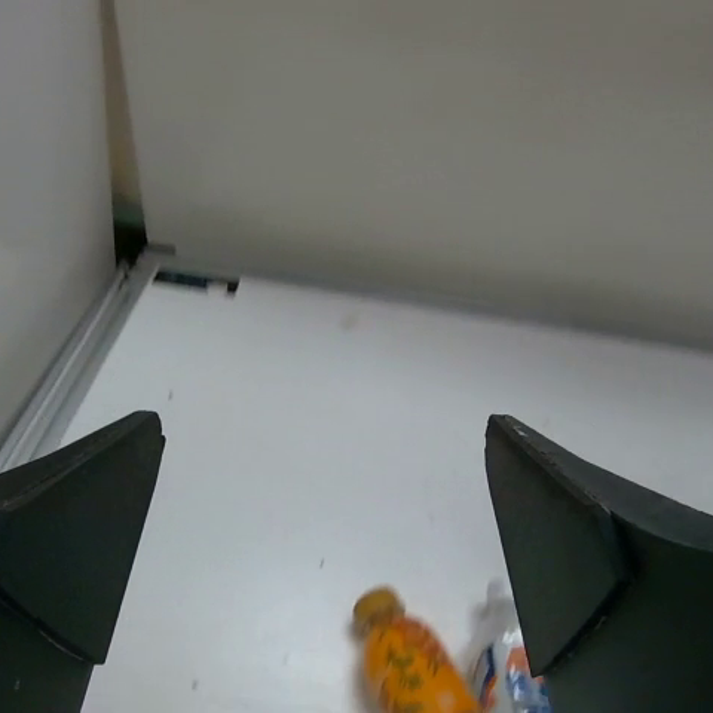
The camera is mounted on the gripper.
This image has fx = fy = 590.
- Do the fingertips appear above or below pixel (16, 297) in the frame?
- Below.
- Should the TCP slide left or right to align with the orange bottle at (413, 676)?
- Right.
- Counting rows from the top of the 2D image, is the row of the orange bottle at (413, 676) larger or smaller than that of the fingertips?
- Larger.
